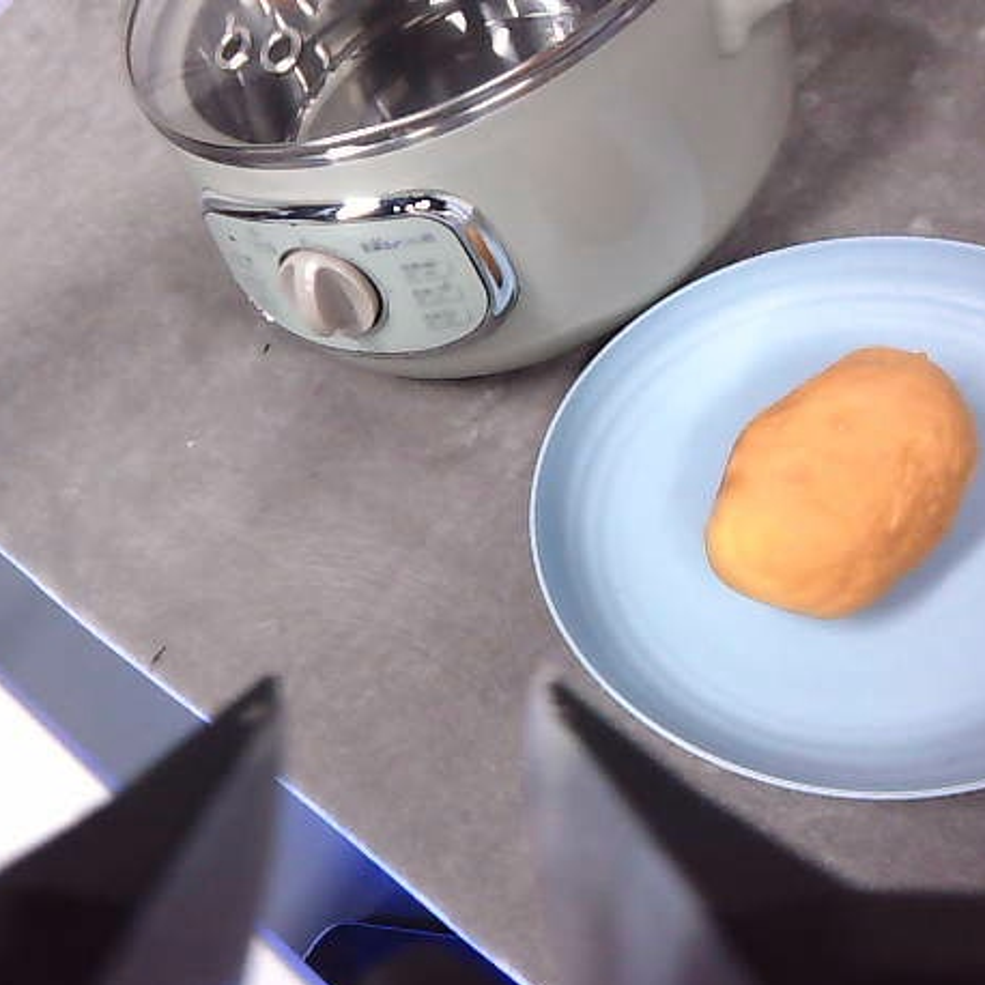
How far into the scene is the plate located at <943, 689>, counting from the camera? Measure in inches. approximately 11.3 inches
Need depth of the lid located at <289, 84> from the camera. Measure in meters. approximately 0.443 meters
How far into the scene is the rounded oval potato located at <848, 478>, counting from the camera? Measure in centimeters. approximately 27.3 centimeters
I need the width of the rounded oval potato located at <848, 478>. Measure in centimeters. approximately 6.1 centimeters
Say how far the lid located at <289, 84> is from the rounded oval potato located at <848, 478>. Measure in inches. approximately 12.1 inches
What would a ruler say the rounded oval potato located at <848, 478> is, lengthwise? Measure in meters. approximately 0.086 meters
